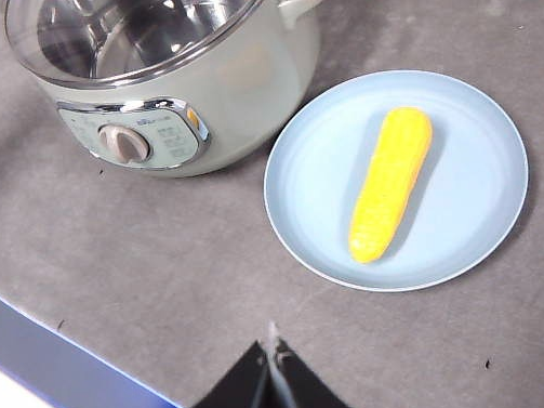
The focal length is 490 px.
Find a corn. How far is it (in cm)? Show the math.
Position in the image: (390, 186)
Edges: (362, 263), (415, 109)
Apparent size = sqrt((415 - 362)**2 + (263 - 109)**2) = 163 px
True size ~ 12.9 cm
Depth = focal length * true size / apparent size = 490 * 12.9 / 163 = 38.8 cm
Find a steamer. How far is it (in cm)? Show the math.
Position in the image: (241, 96)
Edges: (42, 88), (306, 88)
Apparent size = 306 - 42 = 264 px
True size ~ 21.4 cm
Depth = focal length * true size / apparent size = 490 * 21.4 / 264 = 39.7 cm
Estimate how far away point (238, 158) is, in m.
0.432
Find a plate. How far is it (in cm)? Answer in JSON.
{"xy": [467, 206], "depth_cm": 37.8}
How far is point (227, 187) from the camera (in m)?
0.446
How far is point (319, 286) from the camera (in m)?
0.385
